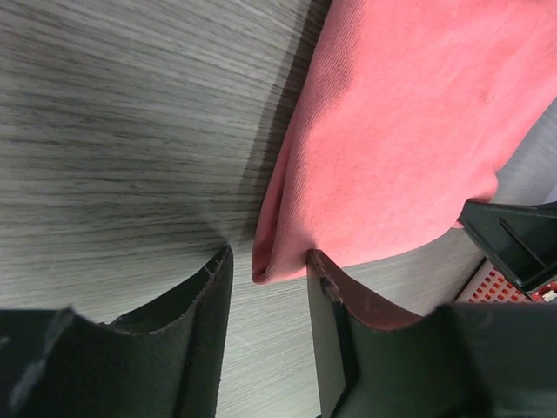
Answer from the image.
Input: What is the distance between the camera and the point at (376, 32), in centimetres?
Output: 12.4 centimeters.
Input: does the camera sit more than 3 centimeters from the point at (431, 383)
Output: Yes.
Input: Next, the distance between the point at (452, 97) and the point at (434, 14). I need it in centimetres.
Output: 5.8 centimeters.
